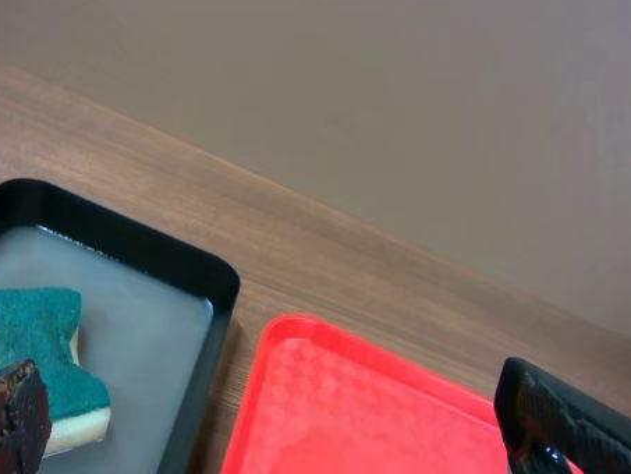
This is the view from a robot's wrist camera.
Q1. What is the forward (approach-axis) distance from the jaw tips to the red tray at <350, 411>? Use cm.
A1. That'd be 16.5 cm.

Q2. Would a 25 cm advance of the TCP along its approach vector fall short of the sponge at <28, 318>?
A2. nope

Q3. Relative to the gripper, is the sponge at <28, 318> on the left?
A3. yep

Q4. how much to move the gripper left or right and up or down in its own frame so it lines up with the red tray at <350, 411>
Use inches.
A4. Shift 2.2 in to the right and 7.7 in down.

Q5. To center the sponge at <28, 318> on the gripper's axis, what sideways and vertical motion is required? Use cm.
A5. Aligning the claw with the sponge at <28, 318> in gripper coordinates takes 13.5 cm to the left and 8.4 cm down.

